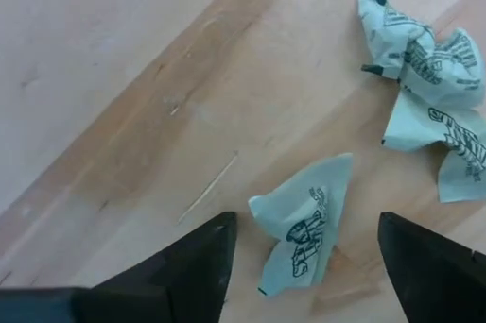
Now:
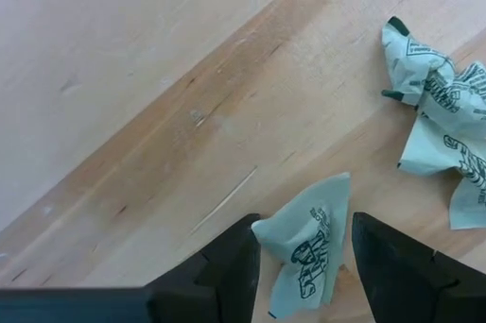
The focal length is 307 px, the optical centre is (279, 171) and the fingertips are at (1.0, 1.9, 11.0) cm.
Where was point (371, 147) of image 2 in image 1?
[353, 126]
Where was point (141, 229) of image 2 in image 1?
[126, 223]
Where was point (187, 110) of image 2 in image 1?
[160, 97]
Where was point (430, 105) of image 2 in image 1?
[412, 78]
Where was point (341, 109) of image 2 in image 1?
[321, 87]
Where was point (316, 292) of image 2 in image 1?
[308, 271]
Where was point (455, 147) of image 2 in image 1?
[440, 120]
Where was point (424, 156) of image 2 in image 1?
[408, 131]
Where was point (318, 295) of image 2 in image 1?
[310, 274]
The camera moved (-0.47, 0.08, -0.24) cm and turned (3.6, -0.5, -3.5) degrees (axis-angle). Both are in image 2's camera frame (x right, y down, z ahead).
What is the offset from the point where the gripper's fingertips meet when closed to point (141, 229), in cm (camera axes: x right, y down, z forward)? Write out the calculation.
Same point in image 1: (126, 223)
Lens distortion: small
Corrected for the turn = (126, 223) rotated by (-3.6, 0.5, 3.5) degrees = (124, 233)
Shift in x = 124 − 141 = -17 px
Pixels from centre = 124 − 279 = -155 px
Depth = (focal length × move right − pixels from centre × move ahead) ÷ shift = (307 × (-0.47) − (-155) × (-0.24)) ÷ (-17) = (-144.29 − 37.2) ÷ (-17) = -181.49 ÷ (-17) = 10.7 cm
Right of the camera = (x − centre x) × depth ÷ focal length = (141 − 279) × 10.7 ÷ 307 = -4.8 cm
Down from the camera = (y − centre y) × depth ÷ focal length = (229 − 171) × 10.7 ÷ 307 = 2.0 cm
Offset = (right, down, depth) − fingertips = (-4.8, 2.0, 10.7) − (1.0, 1.9, 11.0) = (-5.8, 0.1, -0.3) cm
Would closing now pinch that exact spot? no
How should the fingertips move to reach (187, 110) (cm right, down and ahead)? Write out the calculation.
Same point in image 1: (160, 97)
Lens distortion: small
Corrected for the turn = (160, 97) rotated by (-3.6, 0.5, 3.5) degrees = (169, 110)
Shift in x = 169 − 187 = -18 px
Pixels from centre = 169 − 279 = -110 px
Depth = (focal length × move right − pixels from centre × move ahead) ÷ shift = (307 × (-0.47) − (-110) × (-0.24)) ÷ (-18) = (-144.29 − 26.4) ÷ (-18) = -170.69 ÷ (-18) = 9.5 cm
Right of the camera = (x − centre x) × depth ÷ focal length = (187 − 279) × 9.5 ÷ 307 = -2.8 cm
Down from the camera = (y − centre y) × depth ÷ focal length = (110 − 171) × 9.5 ÷ 307 = -1.9 cm
Offset = (right, down, depth) − fingertips = (-2.8, -1.9, 9.5) − (1.0, 1.9, 11.0) = (-3.8, -3.8, -1.5) cm
Would closing now pinch that exact spot? no
